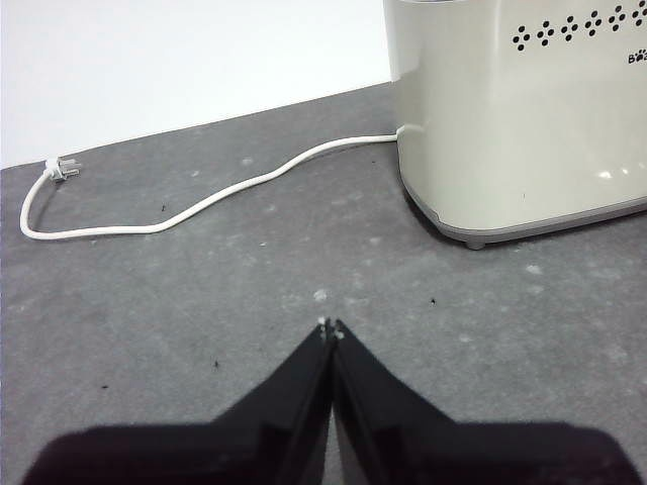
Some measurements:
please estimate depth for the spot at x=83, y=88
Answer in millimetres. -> 671 mm
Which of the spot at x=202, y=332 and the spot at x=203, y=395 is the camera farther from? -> the spot at x=202, y=332
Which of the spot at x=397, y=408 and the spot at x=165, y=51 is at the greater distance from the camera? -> the spot at x=165, y=51
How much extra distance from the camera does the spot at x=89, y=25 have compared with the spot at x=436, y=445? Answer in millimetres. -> 576 mm
